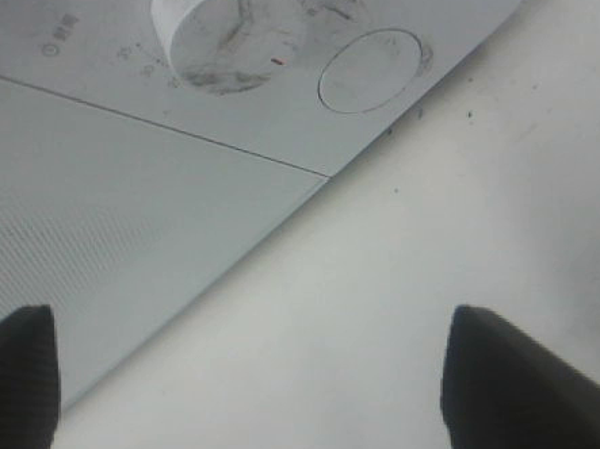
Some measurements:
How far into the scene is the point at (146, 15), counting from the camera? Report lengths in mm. 168 millimetres
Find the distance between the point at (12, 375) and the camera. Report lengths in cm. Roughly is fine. 10 centimetres
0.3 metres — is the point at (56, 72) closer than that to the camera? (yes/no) yes
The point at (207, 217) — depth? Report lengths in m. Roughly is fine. 0.26 metres
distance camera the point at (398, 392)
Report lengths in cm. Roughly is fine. 25 centimetres
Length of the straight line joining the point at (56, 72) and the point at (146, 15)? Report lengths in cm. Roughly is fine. 3 centimetres
